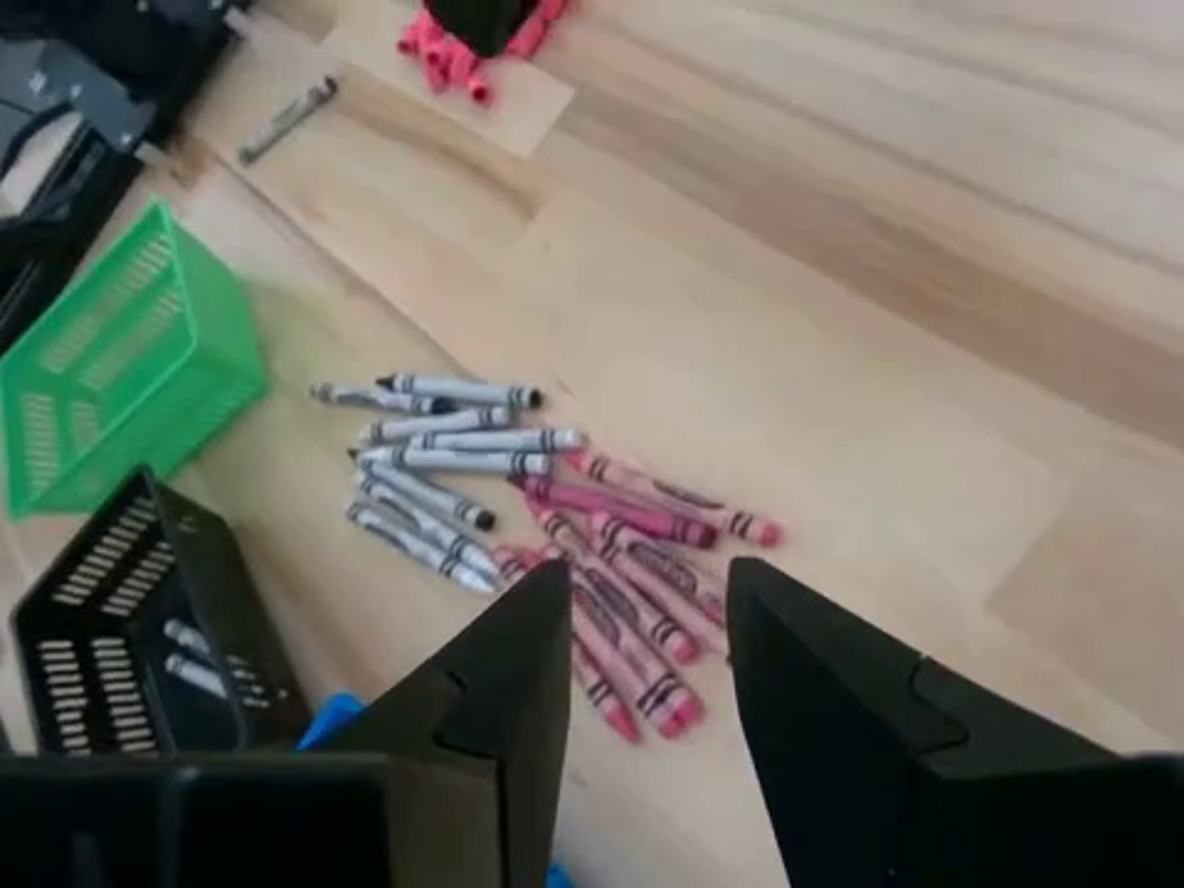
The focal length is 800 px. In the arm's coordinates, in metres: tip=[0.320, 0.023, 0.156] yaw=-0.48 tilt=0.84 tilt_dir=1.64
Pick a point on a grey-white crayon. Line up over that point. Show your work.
Grey-white crayon: at (514, 395)
Going straight down, the gripper lands at: (888, 663)
Gap right in the picture ≈ -0.134 m
Gap up in the picture ≈ 0.113 m
Picture right, in the arm's axes = (cos(yaw), sin(yaw)) = (cos(-0.48), sin(-0.48)) = (0.887, -0.462)
Picture up, in the arm's axes = (-sin(yaw), cos(yaw)) = (0.462, 0.887)
Move = gap right · picture right + gap up · picture up = -0.134 · (0.887, -0.462) + 0.113 · (0.462, 0.887) = (-0.067, 0.162) m
Target = tip + move = (0.320, 0.023) + (-0.067, 0.162) = (0.253, 0.185) m
Distance to move = √((-0.067)² + 0.162²) = 0.175 m
Lined up before the move (within 0.02 m)? 0.175 ≥ 0.02, so no
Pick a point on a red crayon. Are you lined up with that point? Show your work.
Red crayon: at (605, 469)
Going straight down, the gripper lands at: (888, 663)
Gap right in the picture ≈ -0.093 m
Gap up in the picture ≈ 0.075 m
Picture right, in the arm's axes = (cos(yaw), sin(yaw)) = (cos(-0.48), sin(-0.48)) = (0.887, -0.462)
Picture up, in the arm's axes = (-sin(yaw), cos(yaw)) = (0.462, 0.887)
Move = gap right · picture right + gap up · picture up = -0.093 · (0.887, -0.462) + 0.075 · (0.462, 0.887) = (-0.048, 0.109) m
Target = tip + move = (0.320, 0.023) + (-0.048, 0.109) = (0.272, 0.132) m
Distance to move = √((-0.048)² + 0.109²) = 0.119 m
Lined up (within 0.02 m)? 0.119 ≥ 0.02, so no
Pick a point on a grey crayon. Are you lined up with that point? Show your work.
Grey crayon: at (442, 501)
Going straight down, the gripper lands at: (888, 663)
Gap right in the picture ≈ -0.168 m
Gap up in the picture ≈ 0.071 m
Picture right, in the arm's axes = (cos(yaw), sin(yaw)) = (cos(-0.48), sin(-0.48)) = (0.887, -0.462)
Picture up, in the arm's axes = (-sin(yaw), cos(yaw)) = (0.462, 0.887)
Move = gap right · picture right + gap up · picture up = -0.168 · (0.887, -0.462) + 0.071 · (0.462, 0.887) = (-0.116, 0.141) m
Target = tip + move = (0.320, 0.023) + (-0.116, 0.141) = (0.204, 0.164) m
Distance to move = √((-0.116)² + 0.141²) = 0.183 m
Lined up (within 0.02 m)? 0.183 ≥ 0.02, so no
